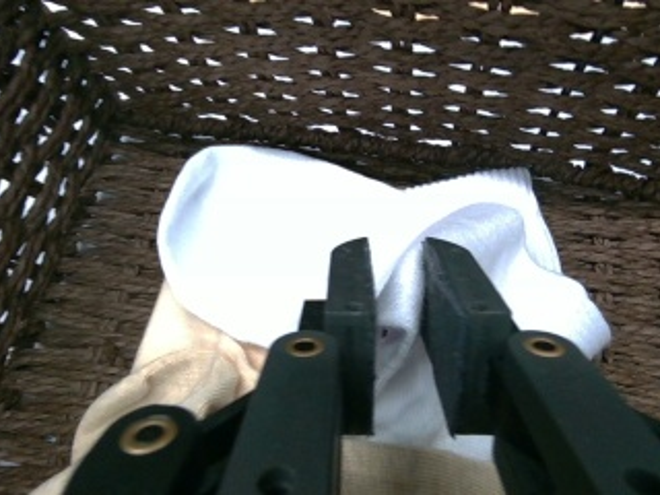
range to the white sock seen at (273, 242) - 6.3 inches
pixel (588, 279) vs pixel (382, 31) depth delta - 0.9 inches
pixel (366, 128) camera depth - 7.3 inches
measured depth of pixel (512, 275) - 5.4 inches
Distance (pixel (512, 275), the white sock seen at (273, 242)) - 3.2 inches
real distance pixel (366, 128) to pixel (588, 279) - 4.2 inches
